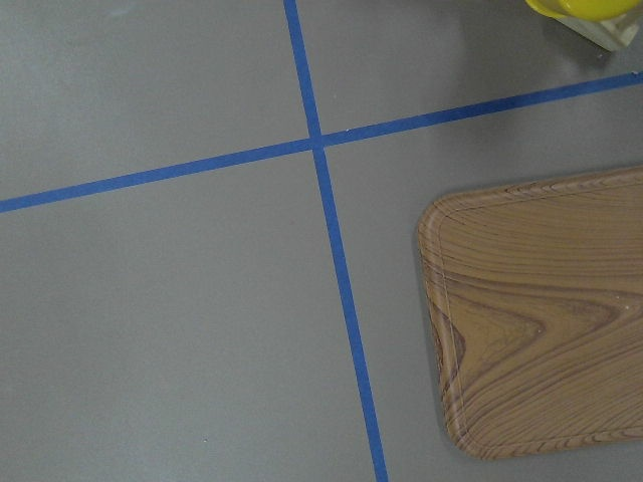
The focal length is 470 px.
Range to the surface at [296, 63] in cm? Number only.
39.6
Give me the range from the camera to the surface at [609, 325]. In cm, please. Number only.
37.8
Report the depth value at the surface at [119, 307]. In cm, please. Number only.
41.0
Guess how far the surface at [174, 222] is from the lens. In cm, please. Number only.
40.5
How much is the distance from the surface at [259, 184] to the surface at [398, 278] in cm? Number only.
14.3
Find the depth of the surface at [398, 278]. In cm, please. Number only.
39.7
depth from camera for the surface at [117, 250]
In cm, please. Number only.
40.9
